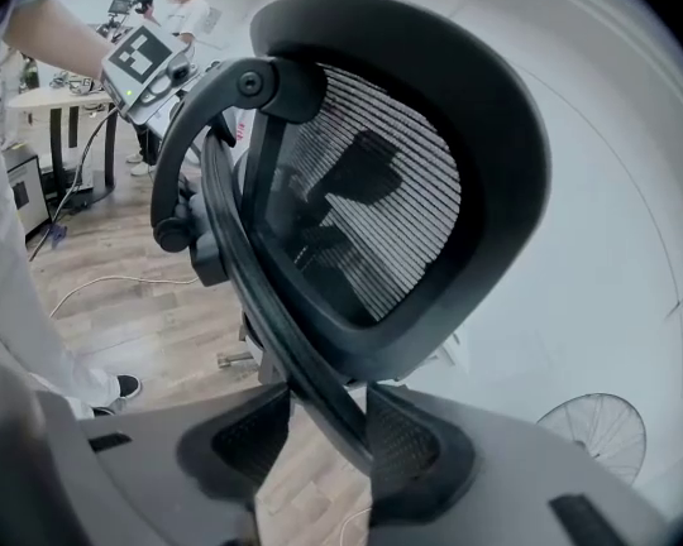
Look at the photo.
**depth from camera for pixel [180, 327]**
75.0 centimeters

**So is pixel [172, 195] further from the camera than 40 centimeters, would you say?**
Nope

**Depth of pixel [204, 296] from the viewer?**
95.1 centimeters

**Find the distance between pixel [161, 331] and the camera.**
66.9 centimeters

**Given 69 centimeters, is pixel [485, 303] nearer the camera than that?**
Nope

